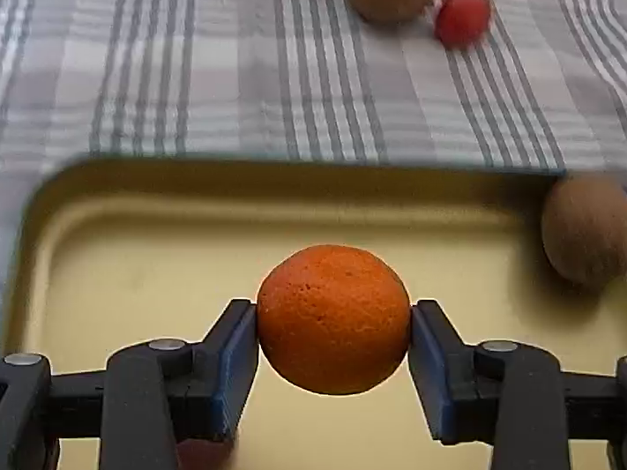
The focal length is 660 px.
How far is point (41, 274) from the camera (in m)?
0.261
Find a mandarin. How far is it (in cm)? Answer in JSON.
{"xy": [333, 309], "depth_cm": 13.7}
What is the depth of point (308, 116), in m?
0.334
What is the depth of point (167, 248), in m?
0.287
